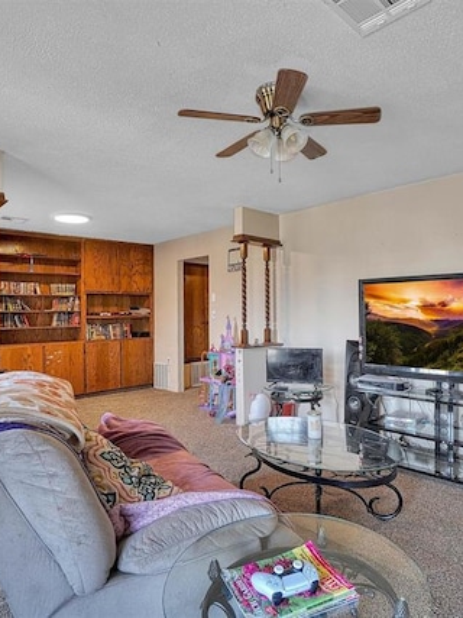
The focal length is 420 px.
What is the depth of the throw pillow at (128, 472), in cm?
150.4
